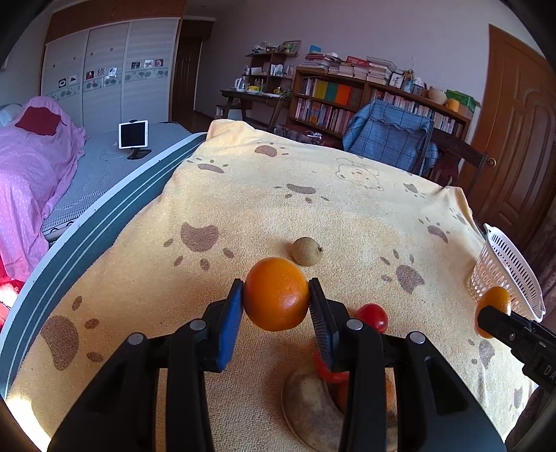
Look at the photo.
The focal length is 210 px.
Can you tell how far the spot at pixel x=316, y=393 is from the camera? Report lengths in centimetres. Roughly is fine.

9 cm

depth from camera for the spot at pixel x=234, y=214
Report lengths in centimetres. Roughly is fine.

23 cm

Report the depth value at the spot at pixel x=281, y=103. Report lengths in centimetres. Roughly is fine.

186 cm

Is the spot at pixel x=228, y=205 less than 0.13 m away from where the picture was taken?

no

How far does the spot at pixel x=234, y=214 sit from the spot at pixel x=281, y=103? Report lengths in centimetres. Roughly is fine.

204 cm

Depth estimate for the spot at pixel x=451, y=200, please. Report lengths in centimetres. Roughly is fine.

39 cm

